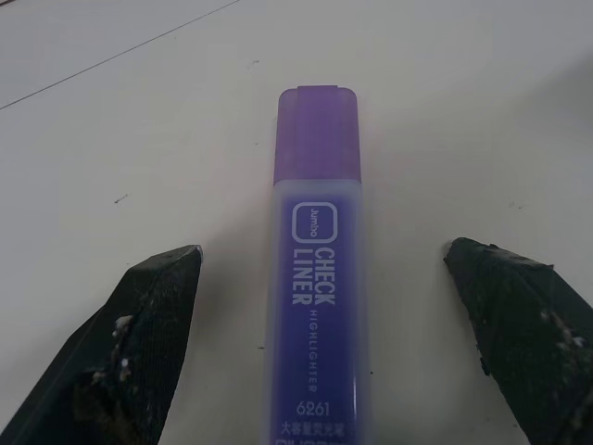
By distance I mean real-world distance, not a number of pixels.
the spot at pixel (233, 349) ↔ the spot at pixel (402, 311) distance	4 centimeters.
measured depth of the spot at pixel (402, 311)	9 centimeters.
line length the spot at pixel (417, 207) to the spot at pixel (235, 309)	6 centimeters.
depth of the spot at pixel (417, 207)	11 centimeters.
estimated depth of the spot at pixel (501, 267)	7 centimeters.
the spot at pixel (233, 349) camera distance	9 centimeters.
